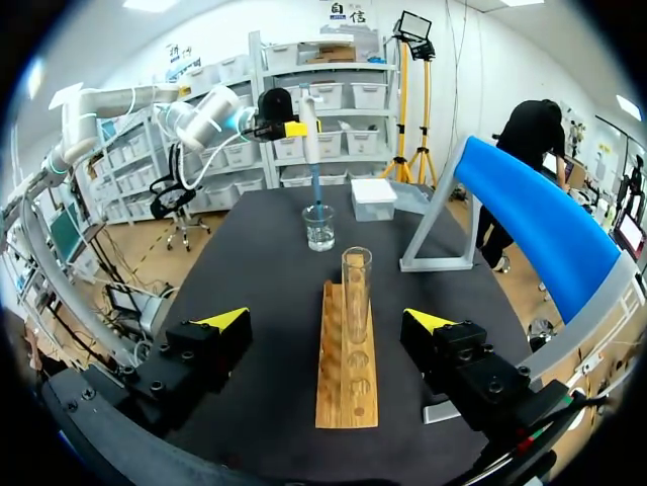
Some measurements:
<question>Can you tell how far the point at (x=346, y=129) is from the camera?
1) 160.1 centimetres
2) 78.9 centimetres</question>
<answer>1</answer>
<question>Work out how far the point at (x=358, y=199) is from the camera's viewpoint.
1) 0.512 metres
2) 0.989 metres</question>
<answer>1</answer>
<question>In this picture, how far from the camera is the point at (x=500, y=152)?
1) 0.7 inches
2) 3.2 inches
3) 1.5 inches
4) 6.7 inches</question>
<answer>4</answer>
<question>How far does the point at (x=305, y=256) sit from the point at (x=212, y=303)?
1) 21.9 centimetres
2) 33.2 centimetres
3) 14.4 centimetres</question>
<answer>1</answer>
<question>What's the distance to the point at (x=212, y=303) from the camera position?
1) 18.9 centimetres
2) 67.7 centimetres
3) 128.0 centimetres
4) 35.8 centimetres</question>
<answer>4</answer>
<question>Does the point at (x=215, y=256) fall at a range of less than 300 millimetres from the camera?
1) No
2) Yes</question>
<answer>1</answer>
